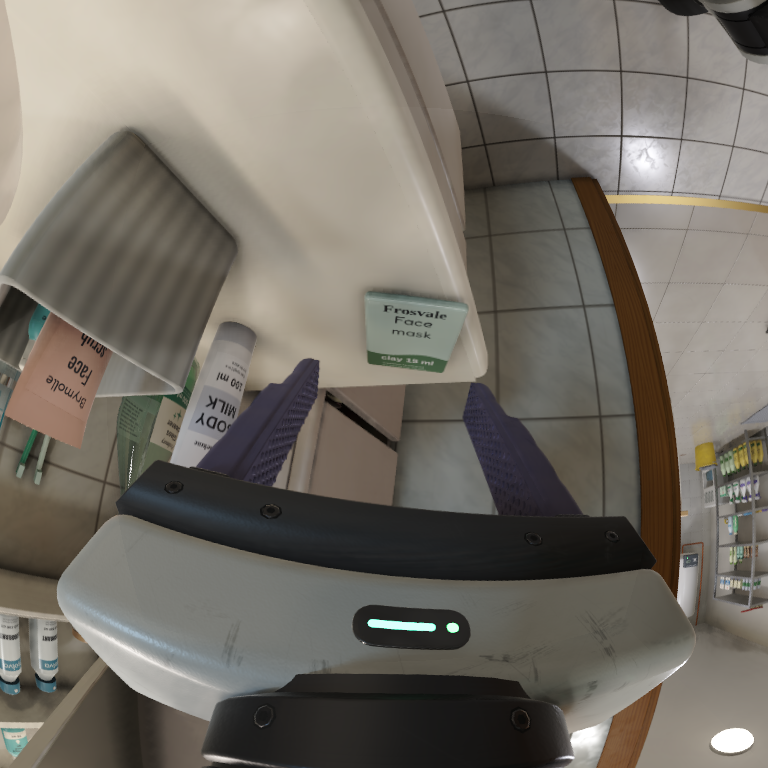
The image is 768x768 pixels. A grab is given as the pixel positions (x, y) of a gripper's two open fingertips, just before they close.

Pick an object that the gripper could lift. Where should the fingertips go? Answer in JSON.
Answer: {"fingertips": [[353, 328], [467, 341]]}

